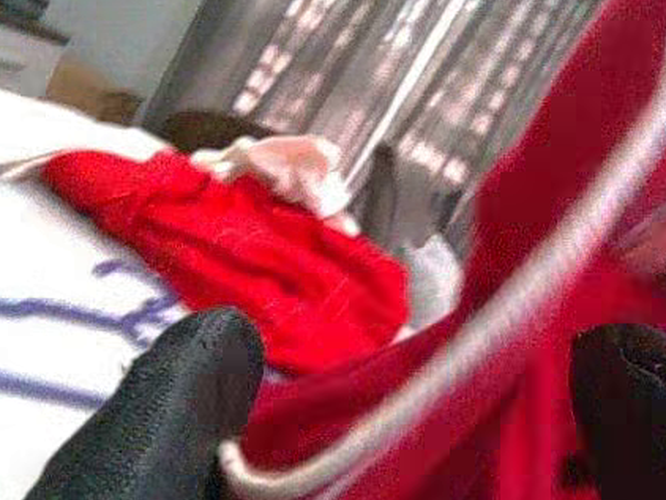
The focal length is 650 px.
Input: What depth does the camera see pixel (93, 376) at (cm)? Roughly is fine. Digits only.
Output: 31
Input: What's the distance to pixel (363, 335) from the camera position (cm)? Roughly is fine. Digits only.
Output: 50
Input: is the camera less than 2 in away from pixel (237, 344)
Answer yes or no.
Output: No.
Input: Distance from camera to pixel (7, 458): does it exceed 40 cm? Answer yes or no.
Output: No.
